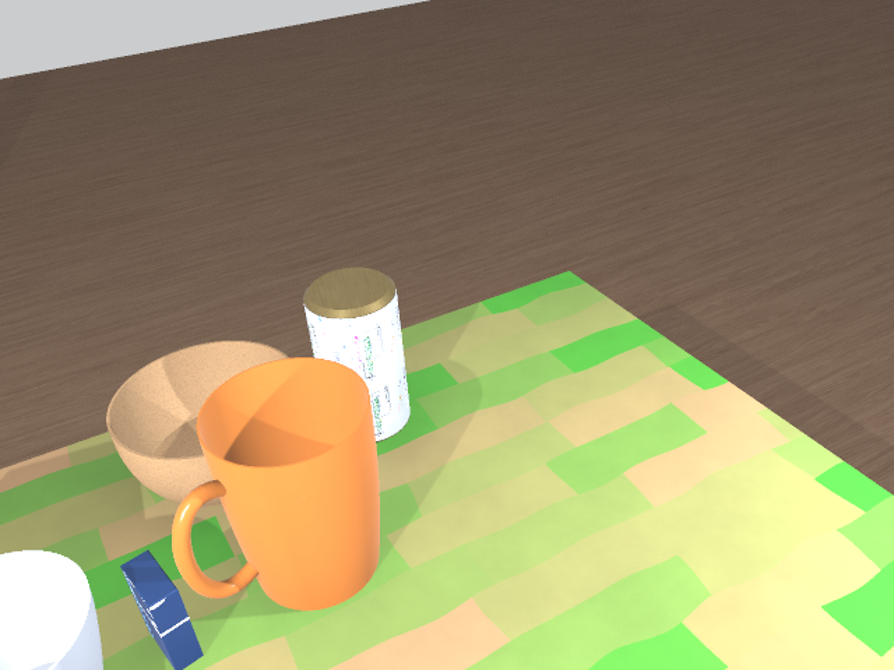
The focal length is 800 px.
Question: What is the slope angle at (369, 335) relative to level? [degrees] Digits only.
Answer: 90

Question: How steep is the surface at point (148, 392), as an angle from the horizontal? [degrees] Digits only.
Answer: 84

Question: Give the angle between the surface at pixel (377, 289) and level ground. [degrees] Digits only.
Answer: 1

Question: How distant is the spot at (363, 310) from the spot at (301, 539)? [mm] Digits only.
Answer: 166

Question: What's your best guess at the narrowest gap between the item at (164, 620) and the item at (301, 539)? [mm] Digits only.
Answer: 6

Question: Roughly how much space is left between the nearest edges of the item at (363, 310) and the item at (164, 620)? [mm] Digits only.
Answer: 173

